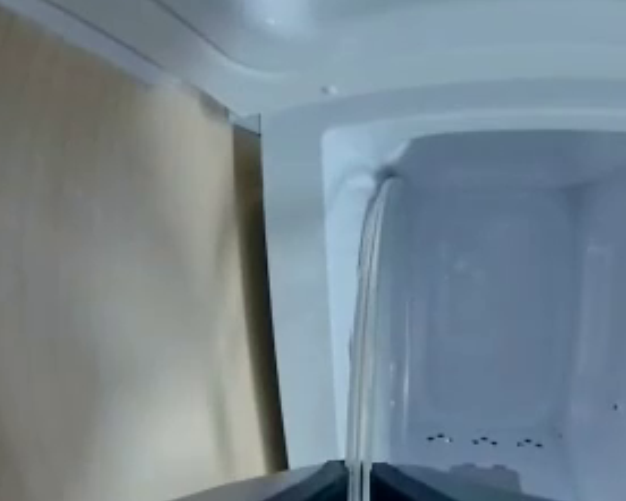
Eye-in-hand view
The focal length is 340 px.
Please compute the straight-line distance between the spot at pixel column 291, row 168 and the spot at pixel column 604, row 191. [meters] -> The spot at pixel column 604, row 191 lies at a distance from the spot at pixel column 291, row 168 of about 0.265 meters.
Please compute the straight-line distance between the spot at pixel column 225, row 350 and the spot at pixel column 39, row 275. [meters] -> The spot at pixel column 39, row 275 lies at a distance from the spot at pixel column 225, row 350 of about 0.085 meters.
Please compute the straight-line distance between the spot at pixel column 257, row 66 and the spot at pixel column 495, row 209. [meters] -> The spot at pixel column 495, row 209 lies at a distance from the spot at pixel column 257, row 66 of about 0.302 meters.
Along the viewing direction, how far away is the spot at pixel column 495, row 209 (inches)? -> The spot at pixel column 495, row 209 lies at roughly 12.7 inches from the camera.
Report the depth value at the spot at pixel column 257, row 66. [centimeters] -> Relative to the camera, the spot at pixel column 257, row 66 sits at a depth of 10.1 centimeters.
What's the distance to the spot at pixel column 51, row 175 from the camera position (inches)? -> The distance from the camera to the spot at pixel column 51, row 175 is 3.3 inches.
